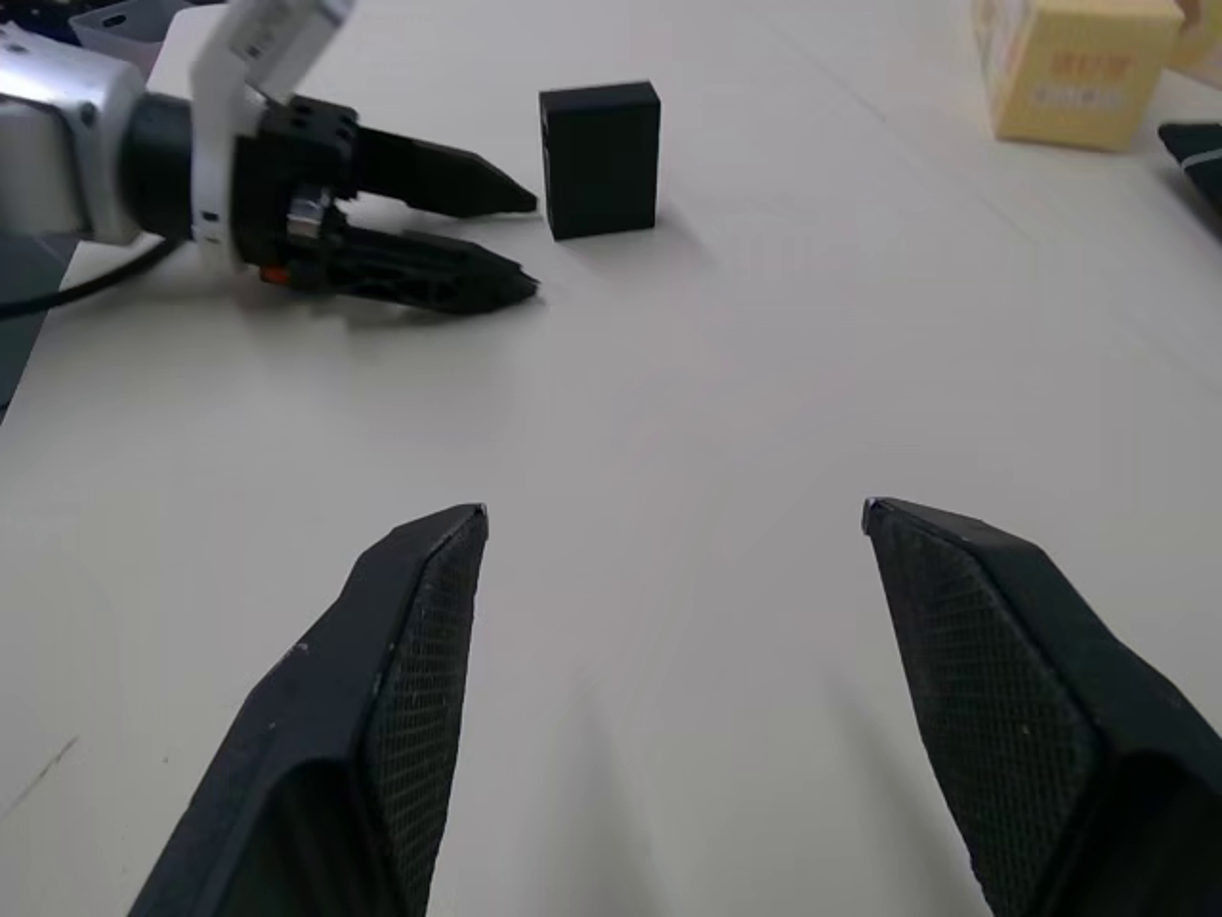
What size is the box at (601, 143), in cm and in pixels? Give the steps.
Actual size ≈ 5.8 cm
Edge pixels: (598, 86), (607, 233)
Size in pixels = sqrt((607 - 598)^2 + (233 - 86)^2) = 147 px
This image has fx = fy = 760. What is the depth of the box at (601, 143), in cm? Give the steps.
Distance = focal length * actual size / size in pixels = 760 * 5.8 / 147 = 30.0 cm
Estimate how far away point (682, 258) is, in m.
0.32
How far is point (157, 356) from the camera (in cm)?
27.9
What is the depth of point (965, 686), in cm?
7.5
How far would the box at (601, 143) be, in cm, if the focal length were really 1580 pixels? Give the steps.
Distance = focal length * actual size / size in pixels = 1580 * 5.8 / 147 = 62.3 cm
